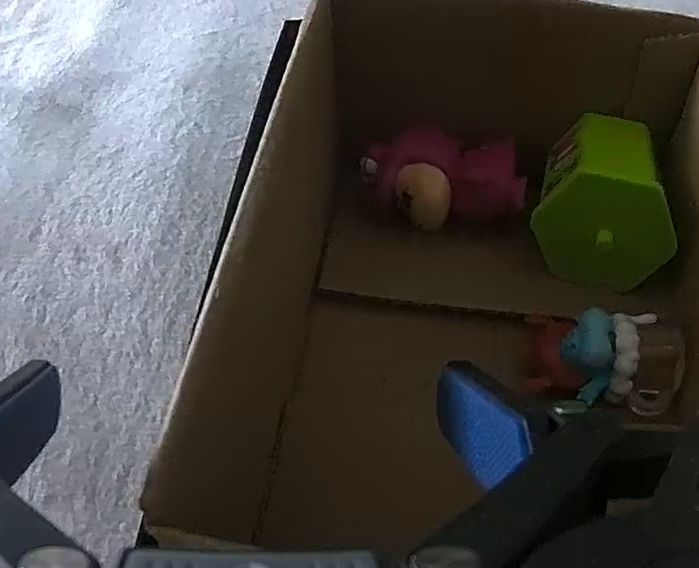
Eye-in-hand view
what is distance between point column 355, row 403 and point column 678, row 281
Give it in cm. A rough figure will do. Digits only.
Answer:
12
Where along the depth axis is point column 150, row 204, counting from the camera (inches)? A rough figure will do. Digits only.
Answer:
11
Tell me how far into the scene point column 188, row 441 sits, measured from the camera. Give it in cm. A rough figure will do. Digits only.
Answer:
12
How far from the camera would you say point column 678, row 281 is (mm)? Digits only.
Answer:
222
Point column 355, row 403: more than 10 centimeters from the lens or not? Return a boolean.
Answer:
True
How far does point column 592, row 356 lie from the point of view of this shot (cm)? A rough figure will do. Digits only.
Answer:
20
